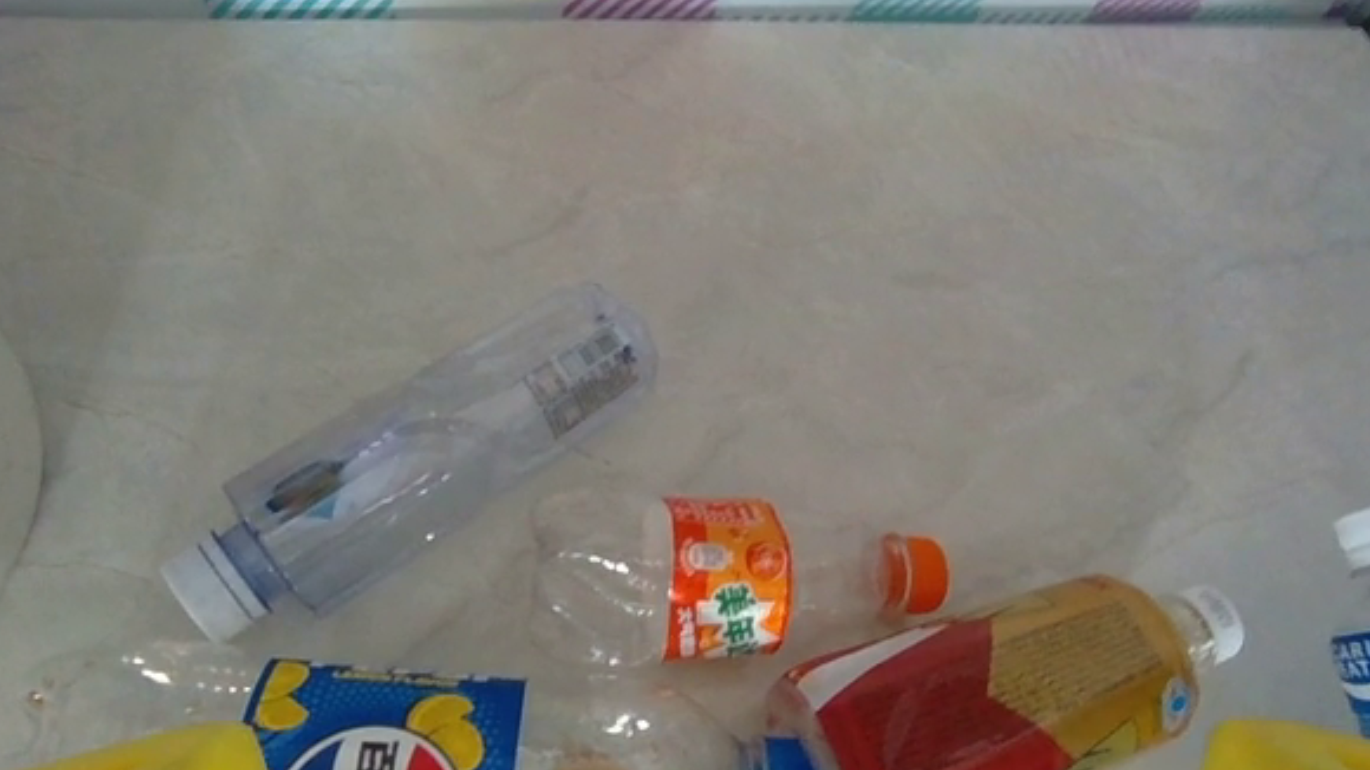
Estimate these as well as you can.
Q: If this photo were cut into a left photo and a right photo, which one, right or left, would the plastic bottle @ x=336, y=511 mostly be missing from?
A: Right.
Q: Which half of the picture would contain the plastic bottle @ x=336, y=511, left or right, after a flip that keeps the top and bottom edges where they are?
A: Right.
